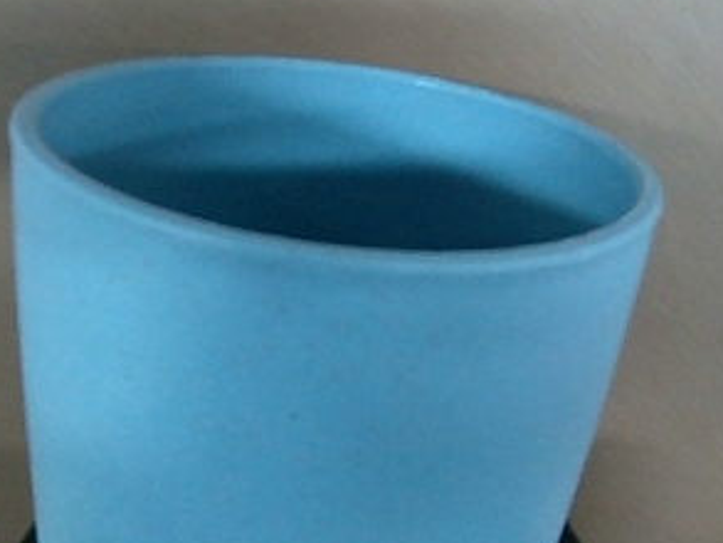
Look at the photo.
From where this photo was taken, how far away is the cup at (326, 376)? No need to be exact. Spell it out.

ten centimetres

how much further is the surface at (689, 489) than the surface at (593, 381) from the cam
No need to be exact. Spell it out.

six centimetres

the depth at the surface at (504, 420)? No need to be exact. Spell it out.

eleven centimetres

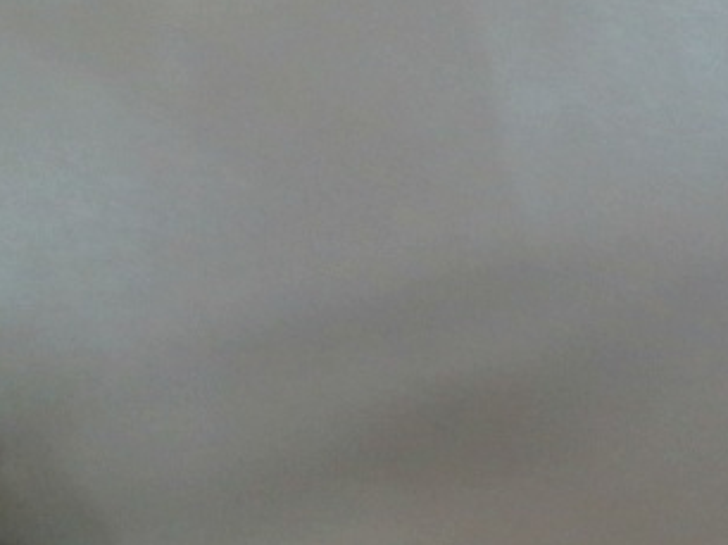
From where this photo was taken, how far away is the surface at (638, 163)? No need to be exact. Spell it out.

sixty centimetres

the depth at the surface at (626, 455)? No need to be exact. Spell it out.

sixty-three centimetres

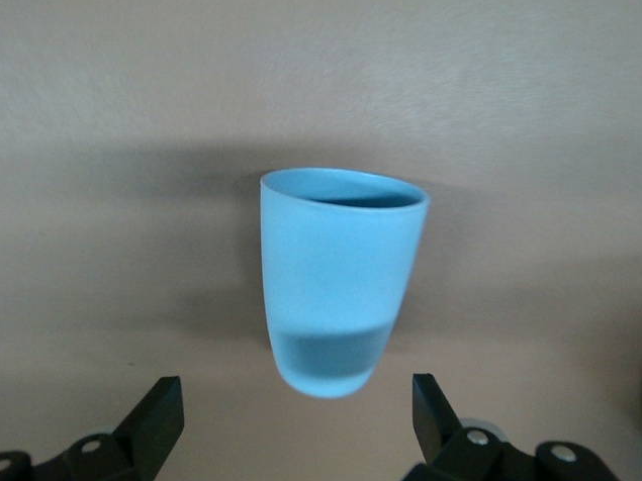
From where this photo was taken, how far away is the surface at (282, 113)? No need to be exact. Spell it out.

twenty-two centimetres

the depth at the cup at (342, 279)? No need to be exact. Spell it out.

eighteen centimetres

